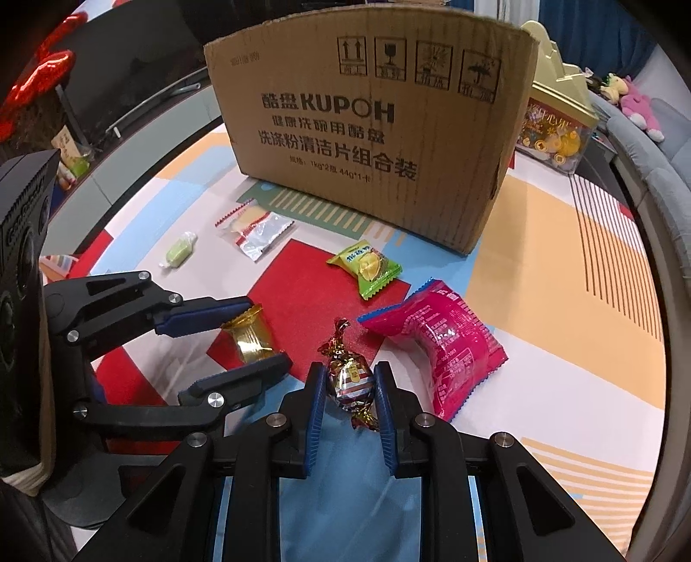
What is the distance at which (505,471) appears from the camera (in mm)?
53

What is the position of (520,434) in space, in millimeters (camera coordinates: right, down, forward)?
(98, 79, 115)

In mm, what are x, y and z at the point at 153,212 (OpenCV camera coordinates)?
(-238, -104, 247)

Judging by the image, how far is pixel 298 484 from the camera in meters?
0.114

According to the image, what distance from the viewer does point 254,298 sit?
0.173 m

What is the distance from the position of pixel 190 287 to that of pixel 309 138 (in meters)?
0.143

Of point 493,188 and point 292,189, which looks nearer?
point 493,188

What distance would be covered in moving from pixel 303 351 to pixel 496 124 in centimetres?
15.8

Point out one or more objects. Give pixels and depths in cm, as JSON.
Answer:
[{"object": "red-and-silver twist-wrapped candy", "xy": [350, 375], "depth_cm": 11.4}]

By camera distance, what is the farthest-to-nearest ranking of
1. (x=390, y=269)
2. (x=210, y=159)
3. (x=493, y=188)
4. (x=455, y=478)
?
1. (x=210, y=159)
2. (x=390, y=269)
3. (x=493, y=188)
4. (x=455, y=478)

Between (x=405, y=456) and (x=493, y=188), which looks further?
(x=493, y=188)

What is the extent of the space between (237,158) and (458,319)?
24.3 centimetres

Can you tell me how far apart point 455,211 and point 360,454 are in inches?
5.79

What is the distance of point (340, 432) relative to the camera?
5.05 inches

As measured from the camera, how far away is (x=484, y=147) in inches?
4.00

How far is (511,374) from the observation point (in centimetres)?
13.4

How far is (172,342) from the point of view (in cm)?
16.0

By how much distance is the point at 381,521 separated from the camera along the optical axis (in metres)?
0.101
